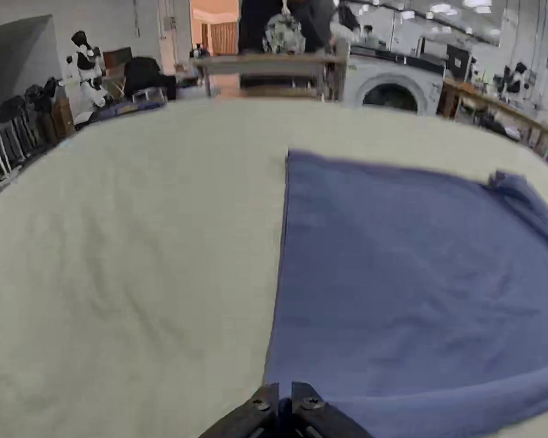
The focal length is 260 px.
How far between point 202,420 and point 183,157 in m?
0.427

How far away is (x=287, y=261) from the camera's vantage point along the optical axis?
0.259m

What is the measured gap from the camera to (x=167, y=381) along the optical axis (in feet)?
0.514

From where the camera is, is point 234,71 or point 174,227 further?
point 234,71

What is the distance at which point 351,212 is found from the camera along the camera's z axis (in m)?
0.331

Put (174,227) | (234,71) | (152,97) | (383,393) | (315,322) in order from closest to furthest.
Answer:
(383,393), (315,322), (174,227), (234,71), (152,97)

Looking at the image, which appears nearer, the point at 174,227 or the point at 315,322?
the point at 315,322

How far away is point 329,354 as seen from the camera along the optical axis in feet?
0.593

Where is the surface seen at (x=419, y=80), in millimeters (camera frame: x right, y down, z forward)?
(815, -845, 1239)

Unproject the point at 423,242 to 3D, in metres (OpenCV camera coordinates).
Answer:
(0.187, 0.022, 0.291)

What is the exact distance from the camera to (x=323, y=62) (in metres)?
1.432

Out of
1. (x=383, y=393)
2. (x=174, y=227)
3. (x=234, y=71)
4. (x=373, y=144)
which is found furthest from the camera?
(x=234, y=71)

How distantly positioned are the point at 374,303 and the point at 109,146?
66.3cm

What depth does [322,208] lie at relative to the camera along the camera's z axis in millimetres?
335

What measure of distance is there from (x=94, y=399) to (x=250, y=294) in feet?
0.544

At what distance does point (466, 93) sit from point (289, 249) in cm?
172.1

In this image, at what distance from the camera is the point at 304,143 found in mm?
531

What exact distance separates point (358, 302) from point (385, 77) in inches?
58.51

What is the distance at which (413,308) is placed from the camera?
213 mm

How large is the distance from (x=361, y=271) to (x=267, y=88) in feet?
6.645

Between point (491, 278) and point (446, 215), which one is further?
point (446, 215)

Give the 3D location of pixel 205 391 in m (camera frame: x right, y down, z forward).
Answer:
(-0.052, 0.123, 0.154)

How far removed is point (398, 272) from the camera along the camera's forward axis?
0.250 metres
